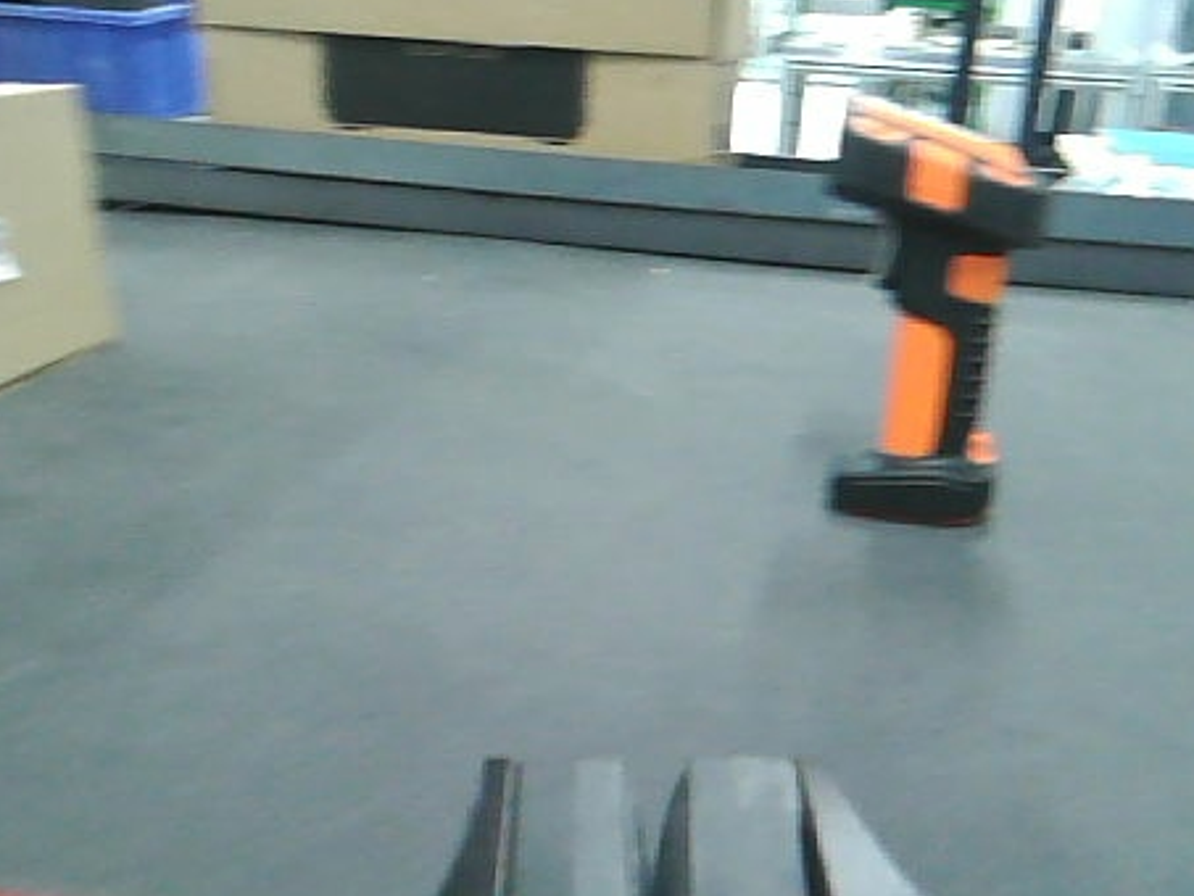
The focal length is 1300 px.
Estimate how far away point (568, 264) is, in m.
1.083
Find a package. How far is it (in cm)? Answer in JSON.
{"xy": [552, 101], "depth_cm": 115.9}
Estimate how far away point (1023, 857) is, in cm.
37.2
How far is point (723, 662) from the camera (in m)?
0.467
